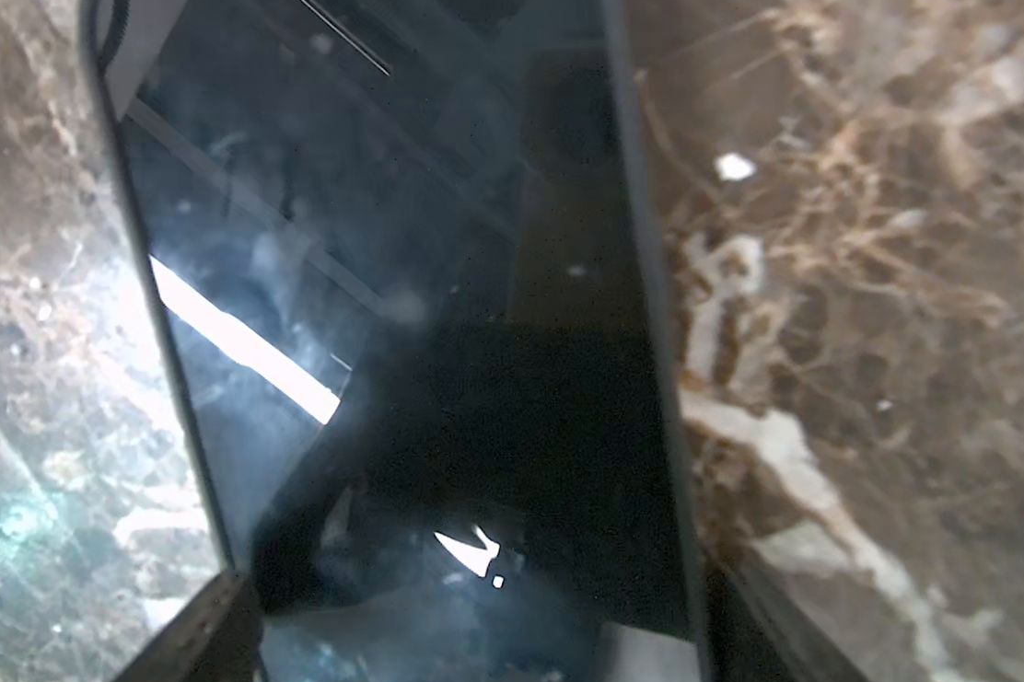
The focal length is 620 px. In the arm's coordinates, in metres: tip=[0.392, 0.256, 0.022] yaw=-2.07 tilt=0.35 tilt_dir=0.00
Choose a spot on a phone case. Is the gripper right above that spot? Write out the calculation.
Phone case: at (644, 200)
Going straight down, the gripper lands at: (483, 584)
Gap right in the image: about 0.022 m
Gap up in the image: about 0.058 m
Image right, in the arm's axes = (cos(yaw), sin(yaw)) = (cos(-2.07), sin(-2.07)) = (-0.479, -0.878)
Image up, in the arm's axes = (-sin(yaw), cos(yaw)) = (0.878, -0.479)
Move = gap right * image right + gap up * image up = 0.022 * (-0.479, -0.878) + 0.058 * (0.878, -0.479) = (0.040, -0.047) m
New position = tip + move = (0.392, 0.256) + (0.040, -0.047) = (0.432, 0.209) m
Distance to move = sqrt(0.040^2 + (-0.047)^2) = 0.062 m
Lined up (within 0.02 m)? 0.062 >= 0.02, so no
